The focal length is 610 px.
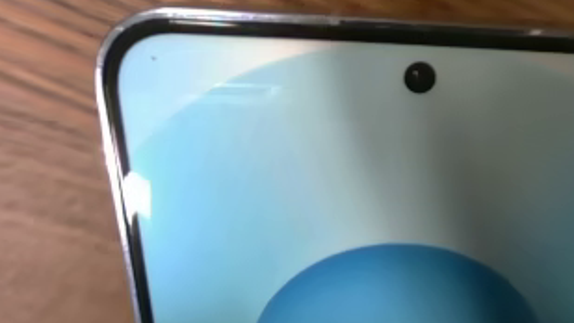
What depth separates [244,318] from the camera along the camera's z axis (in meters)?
0.078

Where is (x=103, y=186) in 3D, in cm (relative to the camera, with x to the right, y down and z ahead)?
(-3.1, 0.5, 10.9)

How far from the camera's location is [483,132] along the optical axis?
6.6 cm

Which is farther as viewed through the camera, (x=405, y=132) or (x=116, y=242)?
(x=116, y=242)

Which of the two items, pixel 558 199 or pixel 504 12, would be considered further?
pixel 504 12

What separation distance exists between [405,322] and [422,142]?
2.4cm

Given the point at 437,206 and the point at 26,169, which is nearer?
the point at 437,206

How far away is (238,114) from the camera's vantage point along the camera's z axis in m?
0.070

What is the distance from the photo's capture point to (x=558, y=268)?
0.070 meters

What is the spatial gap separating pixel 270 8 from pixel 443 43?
0.037 m

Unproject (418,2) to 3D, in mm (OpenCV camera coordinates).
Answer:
(20, -24, 93)

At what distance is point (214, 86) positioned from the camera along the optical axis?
69 millimetres

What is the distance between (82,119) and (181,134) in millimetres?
39

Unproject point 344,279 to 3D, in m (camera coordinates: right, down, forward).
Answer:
(0.007, 0.015, 0.074)

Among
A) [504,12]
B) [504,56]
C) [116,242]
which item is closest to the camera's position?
[504,56]

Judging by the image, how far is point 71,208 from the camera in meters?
0.111

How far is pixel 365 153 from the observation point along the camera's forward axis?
6.9cm

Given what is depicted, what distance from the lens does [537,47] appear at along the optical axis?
0.208ft

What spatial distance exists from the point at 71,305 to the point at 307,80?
0.076 meters

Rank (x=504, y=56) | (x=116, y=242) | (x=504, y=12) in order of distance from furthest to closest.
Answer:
(x=116, y=242)
(x=504, y=12)
(x=504, y=56)

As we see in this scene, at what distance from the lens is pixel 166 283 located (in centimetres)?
7.9
